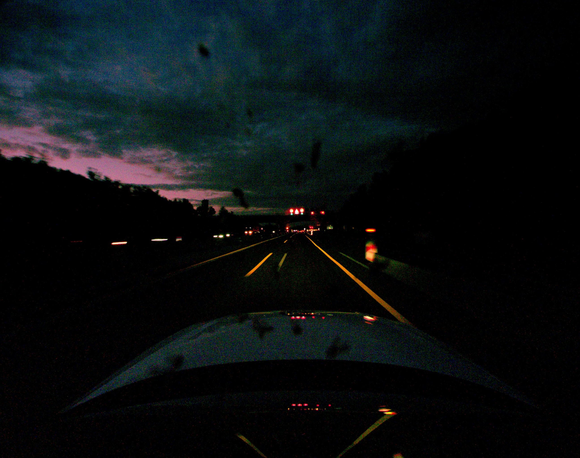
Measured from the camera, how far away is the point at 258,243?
24.9 metres

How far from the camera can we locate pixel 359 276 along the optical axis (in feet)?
22.8

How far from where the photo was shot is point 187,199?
78761 mm

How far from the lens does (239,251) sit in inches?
609

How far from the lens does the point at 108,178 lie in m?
48.3

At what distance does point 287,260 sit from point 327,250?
5555 mm

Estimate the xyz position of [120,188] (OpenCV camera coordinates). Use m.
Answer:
(-41.61, -9.38, 52.15)

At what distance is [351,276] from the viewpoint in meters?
6.83

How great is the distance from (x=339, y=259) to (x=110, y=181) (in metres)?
57.9

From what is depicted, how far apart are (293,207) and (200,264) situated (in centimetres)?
6676

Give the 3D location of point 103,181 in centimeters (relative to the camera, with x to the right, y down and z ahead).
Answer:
(-4160, -1006, 4749)

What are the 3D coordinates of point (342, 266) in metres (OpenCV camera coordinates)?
(1.96, 1.53, 8.74)

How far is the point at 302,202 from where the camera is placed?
7574 cm

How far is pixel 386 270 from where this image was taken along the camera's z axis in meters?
7.02

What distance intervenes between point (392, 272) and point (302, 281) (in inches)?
109

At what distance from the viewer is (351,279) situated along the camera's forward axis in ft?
21.4

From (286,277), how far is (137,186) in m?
56.7

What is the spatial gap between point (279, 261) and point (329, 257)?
8.72 feet
